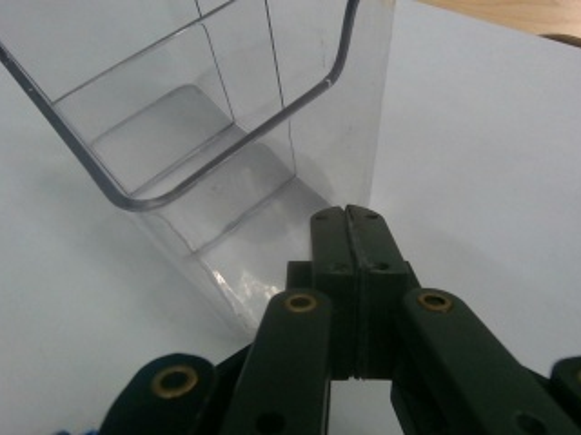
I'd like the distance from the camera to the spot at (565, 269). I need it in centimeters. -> 13.2
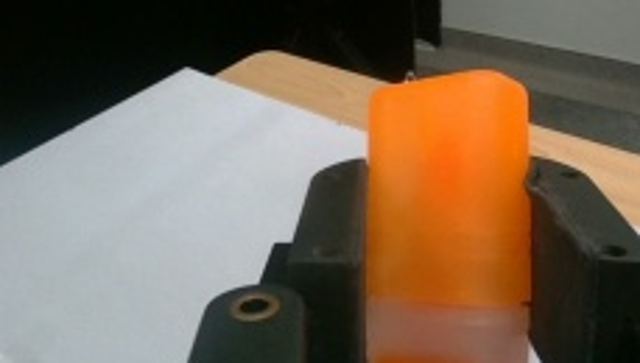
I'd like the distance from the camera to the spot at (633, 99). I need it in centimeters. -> 154.5
